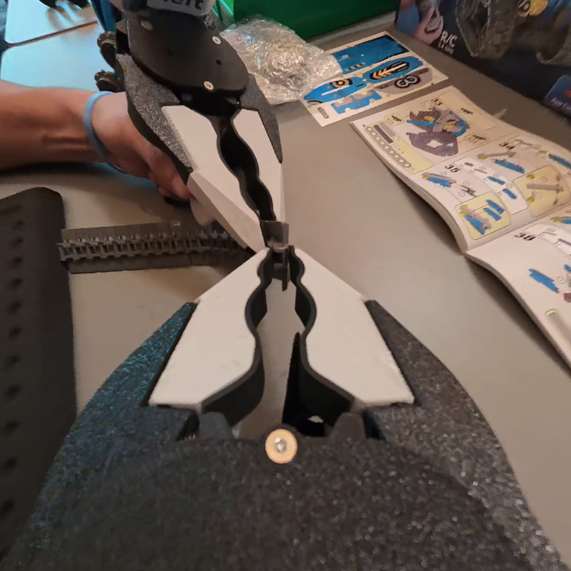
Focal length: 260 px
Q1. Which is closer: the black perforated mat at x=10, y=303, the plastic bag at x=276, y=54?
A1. The black perforated mat.

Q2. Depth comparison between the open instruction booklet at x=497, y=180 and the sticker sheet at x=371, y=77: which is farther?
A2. The sticker sheet.

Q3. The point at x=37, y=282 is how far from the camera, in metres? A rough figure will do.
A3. 0.21 m.

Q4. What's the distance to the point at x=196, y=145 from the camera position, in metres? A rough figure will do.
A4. 0.15 m.

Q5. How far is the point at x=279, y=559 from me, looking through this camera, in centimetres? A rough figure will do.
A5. 4 cm.

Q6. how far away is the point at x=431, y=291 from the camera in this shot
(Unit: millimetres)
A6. 206 mm.

